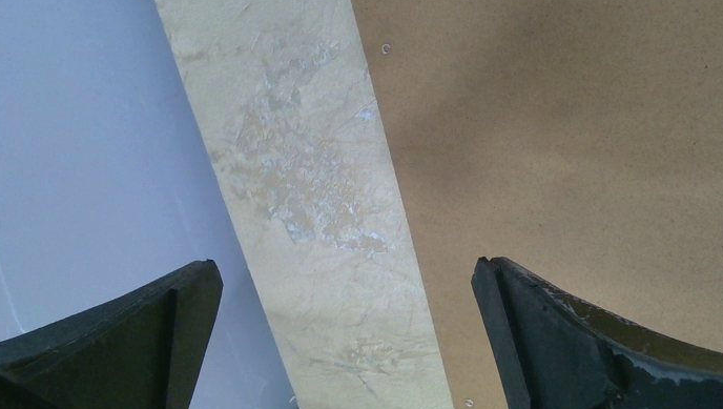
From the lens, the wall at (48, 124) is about two hundred seventy millimetres away.
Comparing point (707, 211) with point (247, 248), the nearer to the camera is point (707, 211).
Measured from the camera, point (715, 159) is one hundred fifty-one millimetres away.
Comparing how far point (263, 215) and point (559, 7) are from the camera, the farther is point (263, 215).
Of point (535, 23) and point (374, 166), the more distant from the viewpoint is point (374, 166).
